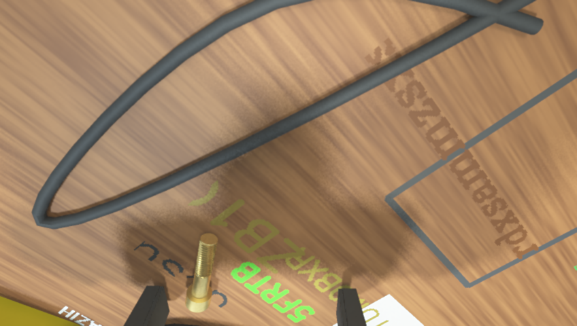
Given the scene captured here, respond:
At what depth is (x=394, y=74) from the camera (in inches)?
3.56

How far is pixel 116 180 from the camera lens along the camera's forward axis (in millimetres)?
109

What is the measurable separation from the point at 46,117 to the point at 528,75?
13.5 centimetres

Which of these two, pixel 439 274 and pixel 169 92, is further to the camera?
pixel 439 274

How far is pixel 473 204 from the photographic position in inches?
4.57

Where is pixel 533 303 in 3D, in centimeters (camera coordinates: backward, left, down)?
(-14.1, -10.0, 5.7)

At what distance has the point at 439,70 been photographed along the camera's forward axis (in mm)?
94

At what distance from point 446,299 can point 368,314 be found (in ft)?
0.103

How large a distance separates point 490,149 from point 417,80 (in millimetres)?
34

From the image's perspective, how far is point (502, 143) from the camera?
10.5 cm

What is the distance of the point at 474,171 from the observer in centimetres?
11.0

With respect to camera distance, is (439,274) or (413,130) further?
(439,274)

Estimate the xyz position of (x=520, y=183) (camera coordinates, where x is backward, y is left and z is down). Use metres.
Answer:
(-0.112, -0.075, 0.007)

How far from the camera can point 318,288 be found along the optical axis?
0.135m

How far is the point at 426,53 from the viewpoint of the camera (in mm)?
88

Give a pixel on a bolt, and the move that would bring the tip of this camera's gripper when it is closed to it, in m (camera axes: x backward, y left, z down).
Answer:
(202, 275), offset (0.010, 0.016, -0.012)
